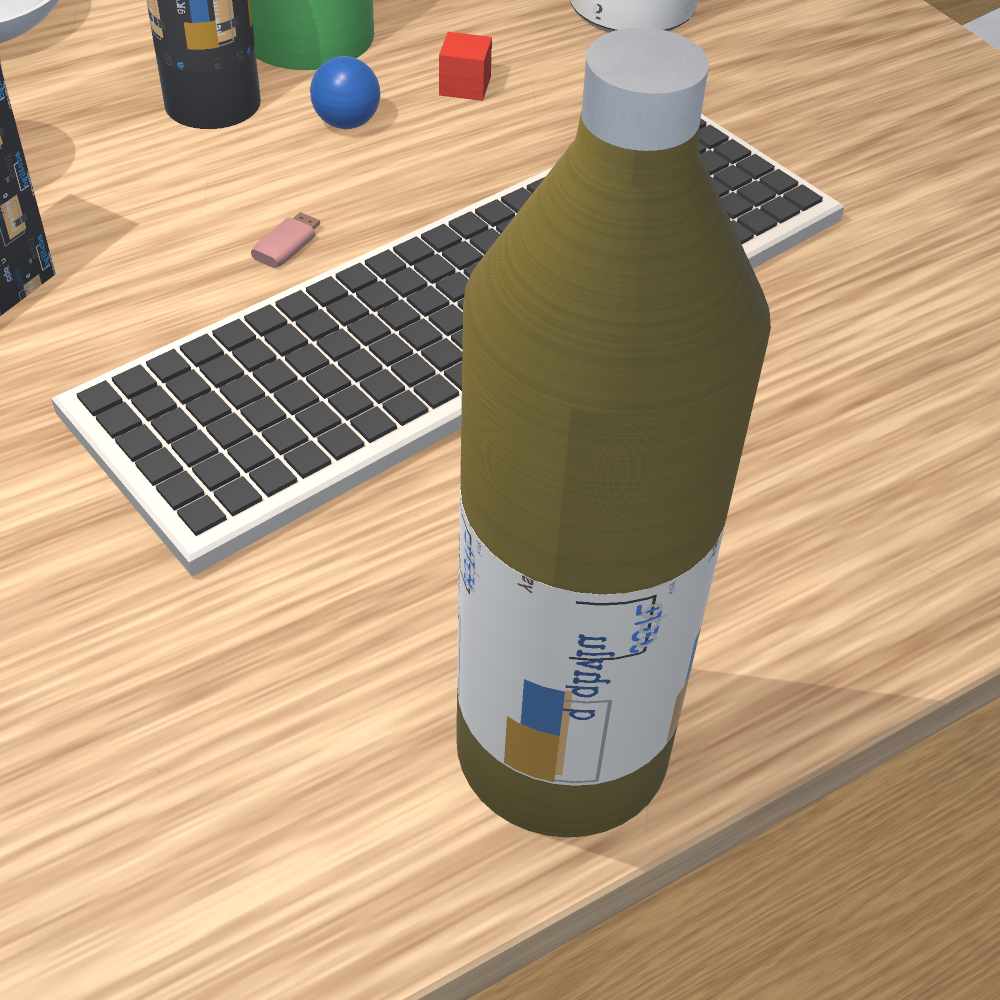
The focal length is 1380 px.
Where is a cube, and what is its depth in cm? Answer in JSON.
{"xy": [465, 66], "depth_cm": 86.6}
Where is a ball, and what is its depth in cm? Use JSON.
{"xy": [345, 92], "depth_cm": 82.4}
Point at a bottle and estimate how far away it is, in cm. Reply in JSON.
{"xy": [600, 449], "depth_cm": 37.7}
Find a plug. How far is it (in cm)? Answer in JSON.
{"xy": [285, 240], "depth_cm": 76.8}
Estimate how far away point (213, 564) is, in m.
0.622
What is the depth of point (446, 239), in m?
0.760
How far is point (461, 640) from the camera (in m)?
0.499
